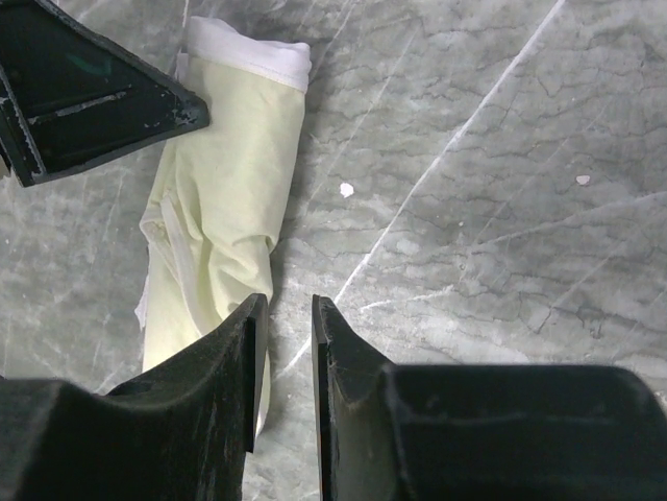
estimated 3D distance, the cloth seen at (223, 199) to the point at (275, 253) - 4.0 cm
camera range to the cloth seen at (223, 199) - 21.8 cm
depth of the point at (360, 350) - 9.7 cm
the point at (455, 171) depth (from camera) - 19.7 cm
